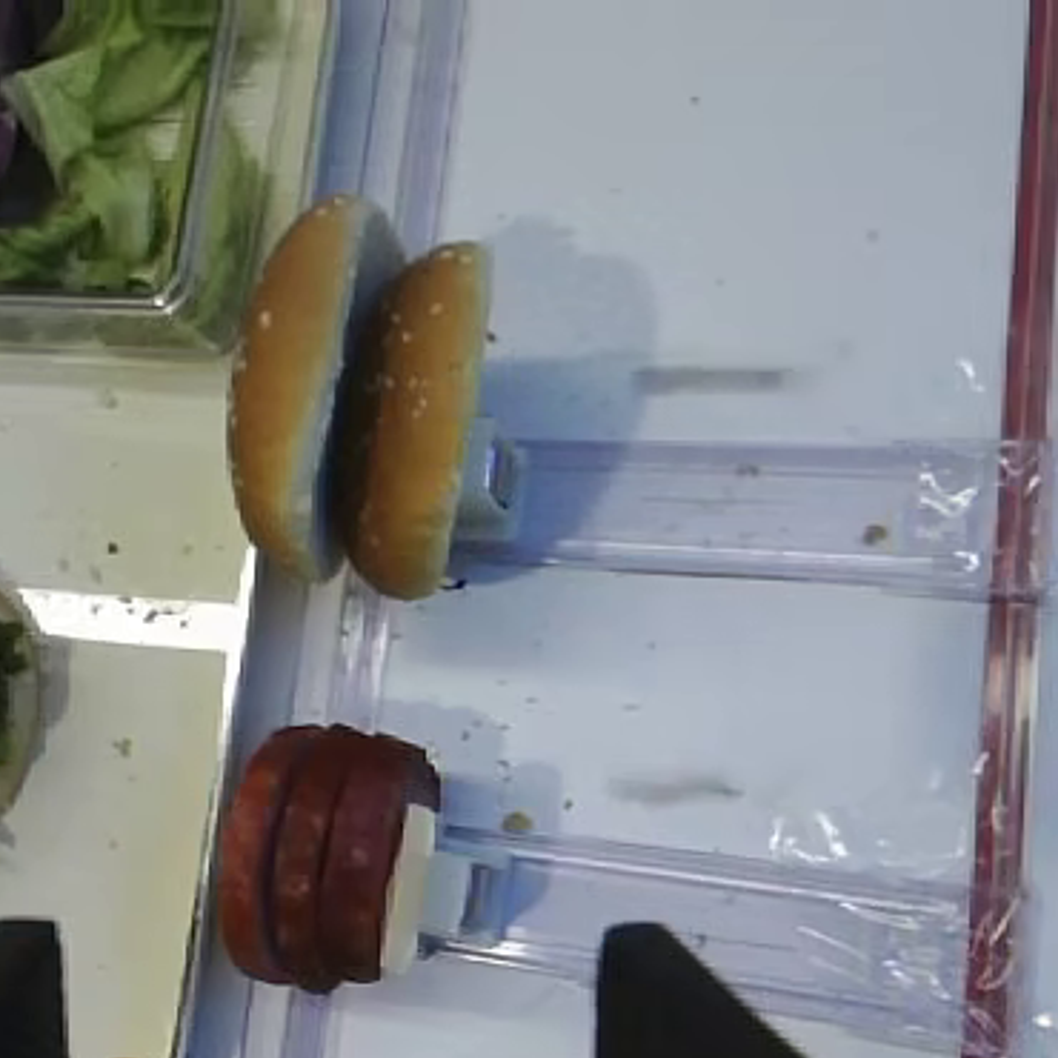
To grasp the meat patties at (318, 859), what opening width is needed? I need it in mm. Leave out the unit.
49
